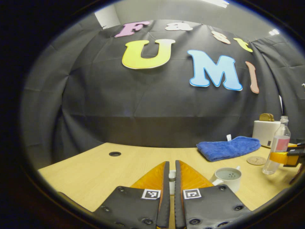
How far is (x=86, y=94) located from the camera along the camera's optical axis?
584 mm

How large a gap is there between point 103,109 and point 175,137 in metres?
0.456

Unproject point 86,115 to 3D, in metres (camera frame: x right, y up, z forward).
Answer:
(-0.449, -0.001, 0.581)

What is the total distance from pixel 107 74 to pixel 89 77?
163 millimetres

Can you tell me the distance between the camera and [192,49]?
21.13 inches

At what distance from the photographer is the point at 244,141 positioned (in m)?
0.378

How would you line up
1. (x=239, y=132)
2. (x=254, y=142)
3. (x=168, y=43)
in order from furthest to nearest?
(x=168, y=43) → (x=239, y=132) → (x=254, y=142)

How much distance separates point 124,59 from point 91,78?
0.905ft

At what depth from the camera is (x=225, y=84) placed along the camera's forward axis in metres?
0.492

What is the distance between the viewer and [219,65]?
1.651 feet

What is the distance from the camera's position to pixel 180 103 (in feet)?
1.731

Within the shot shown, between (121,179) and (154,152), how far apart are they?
26.0 cm

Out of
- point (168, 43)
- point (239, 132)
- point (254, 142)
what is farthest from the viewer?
point (168, 43)

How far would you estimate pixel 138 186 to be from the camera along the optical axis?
0.230 ft

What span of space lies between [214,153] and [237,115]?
1.227ft

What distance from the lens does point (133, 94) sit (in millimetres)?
559

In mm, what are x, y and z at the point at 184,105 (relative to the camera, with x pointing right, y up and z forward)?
(172, 59, 524)

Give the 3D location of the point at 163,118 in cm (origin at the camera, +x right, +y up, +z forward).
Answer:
(5.9, -2.6, 53.5)

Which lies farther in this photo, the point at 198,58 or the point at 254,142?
the point at 198,58

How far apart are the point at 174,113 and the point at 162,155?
254mm

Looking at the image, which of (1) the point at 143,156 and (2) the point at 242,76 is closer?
(1) the point at 143,156

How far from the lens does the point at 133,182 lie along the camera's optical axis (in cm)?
21.9

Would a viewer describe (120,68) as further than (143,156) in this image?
Yes
